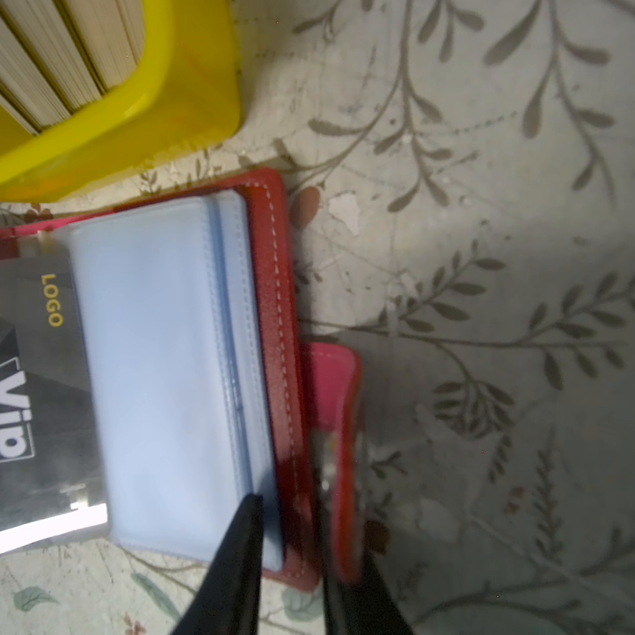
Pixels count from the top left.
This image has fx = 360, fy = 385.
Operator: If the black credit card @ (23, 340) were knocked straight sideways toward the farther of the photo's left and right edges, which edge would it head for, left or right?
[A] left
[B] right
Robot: B
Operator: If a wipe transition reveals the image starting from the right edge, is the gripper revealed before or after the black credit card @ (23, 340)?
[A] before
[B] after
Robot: A
